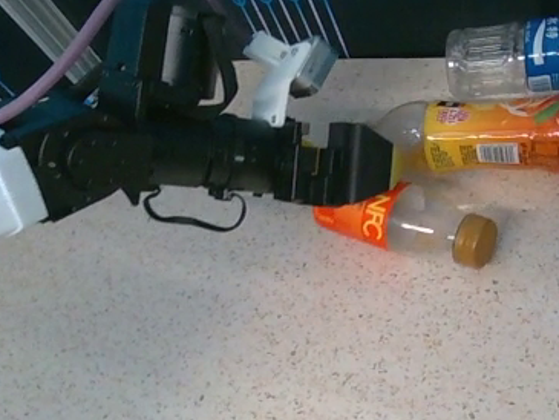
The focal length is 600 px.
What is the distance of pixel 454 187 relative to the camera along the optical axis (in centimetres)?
51.6

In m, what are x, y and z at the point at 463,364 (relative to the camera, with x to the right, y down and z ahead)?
(0.133, 0.112, 0.419)

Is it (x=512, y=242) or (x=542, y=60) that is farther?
(x=542, y=60)

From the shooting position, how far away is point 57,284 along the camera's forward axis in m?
0.67

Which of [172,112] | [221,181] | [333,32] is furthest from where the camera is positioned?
[333,32]

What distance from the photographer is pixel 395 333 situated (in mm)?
457

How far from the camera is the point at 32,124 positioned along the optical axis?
0.36 metres

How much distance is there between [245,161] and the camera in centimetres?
44.3

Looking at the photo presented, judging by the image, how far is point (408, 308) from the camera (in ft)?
1.53

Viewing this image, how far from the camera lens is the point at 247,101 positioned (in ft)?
2.36

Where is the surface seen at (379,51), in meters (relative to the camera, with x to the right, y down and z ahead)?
(0.111, -0.176, 0.664)

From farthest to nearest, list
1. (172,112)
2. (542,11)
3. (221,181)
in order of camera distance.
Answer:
(542,11) → (221,181) → (172,112)

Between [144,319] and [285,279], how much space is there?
14.6 centimetres

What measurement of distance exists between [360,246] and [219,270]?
0.14 meters

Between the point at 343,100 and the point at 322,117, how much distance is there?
0.098 feet

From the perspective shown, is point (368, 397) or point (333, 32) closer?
point (368, 397)

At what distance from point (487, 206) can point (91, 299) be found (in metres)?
0.40

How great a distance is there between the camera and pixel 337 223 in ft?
1.66

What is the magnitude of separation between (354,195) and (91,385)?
308 mm

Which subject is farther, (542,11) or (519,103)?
(542,11)

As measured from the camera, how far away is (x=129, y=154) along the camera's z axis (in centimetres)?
38.2

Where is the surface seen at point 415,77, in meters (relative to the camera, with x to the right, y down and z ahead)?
(0.143, -0.139, 0.622)

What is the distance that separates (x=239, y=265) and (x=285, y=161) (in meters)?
0.15
